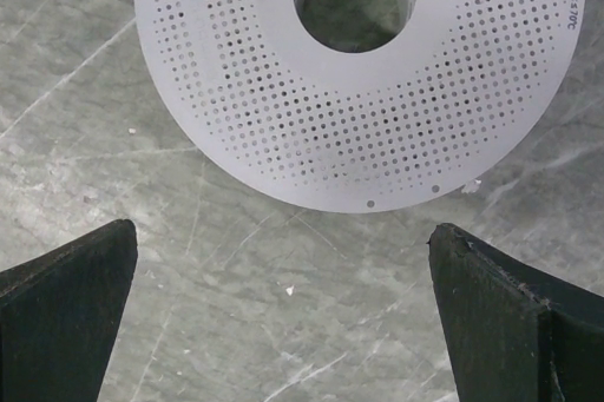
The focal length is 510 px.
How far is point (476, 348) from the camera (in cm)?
10.8
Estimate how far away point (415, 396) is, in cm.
31.1
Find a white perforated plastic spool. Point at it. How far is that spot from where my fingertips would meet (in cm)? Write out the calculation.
Where the fingertips would meet: pixel (282, 234), depth ≈ 14.9 cm
White perforated plastic spool: pixel (349, 131), depth ≈ 23.2 cm
Forward = object depth - fingertip depth = 23.2 - 14.9 = 8.3 cm
Right of the fingertips ≈ 2.7 cm
Down from the fingertips ≈ -3.6 cm
Distance = √(forward² + right² + down²) = √(8.3² + 2.7² + (-3.6)²) = 9.4 cm
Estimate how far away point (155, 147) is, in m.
0.306
